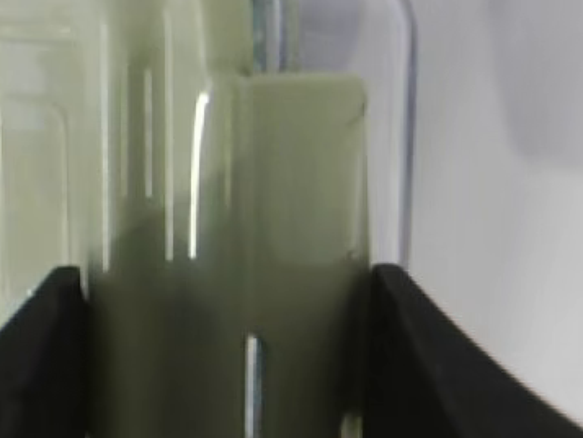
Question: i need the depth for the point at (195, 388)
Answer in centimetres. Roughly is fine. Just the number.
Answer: 10

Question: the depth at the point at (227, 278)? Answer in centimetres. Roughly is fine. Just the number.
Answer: 9

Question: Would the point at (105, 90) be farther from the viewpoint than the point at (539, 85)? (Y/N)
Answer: N

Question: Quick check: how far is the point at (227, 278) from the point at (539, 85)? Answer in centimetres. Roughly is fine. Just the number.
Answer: 20

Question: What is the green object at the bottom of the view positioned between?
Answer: It is positioned between the two dark gripper fingers.

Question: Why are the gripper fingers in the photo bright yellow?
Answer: The gripper fingers are not bright yellow; they are black or very dark.

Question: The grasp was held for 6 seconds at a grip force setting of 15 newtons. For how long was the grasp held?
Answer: 6 seconds

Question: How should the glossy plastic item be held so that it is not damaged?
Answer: Gently, with a light, even grip.

